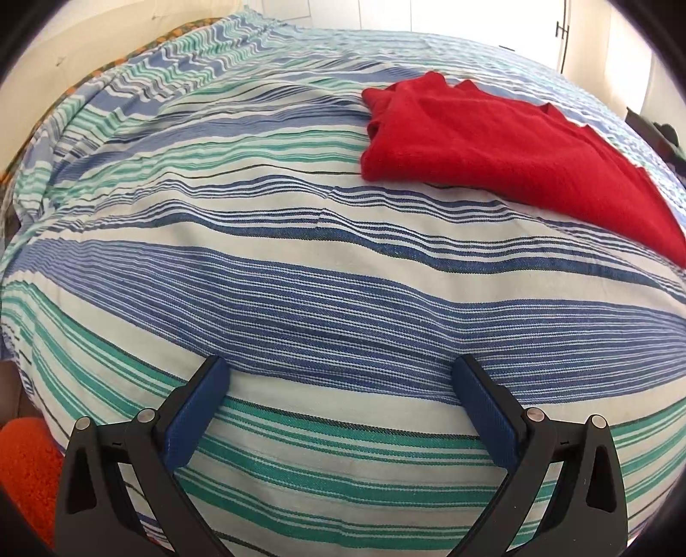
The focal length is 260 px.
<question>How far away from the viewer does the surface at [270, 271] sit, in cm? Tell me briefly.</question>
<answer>I'd estimate 11 cm.</answer>
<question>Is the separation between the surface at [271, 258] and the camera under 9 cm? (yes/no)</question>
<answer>No.</answer>
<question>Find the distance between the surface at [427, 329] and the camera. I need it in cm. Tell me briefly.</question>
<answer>9 cm or so.</answer>
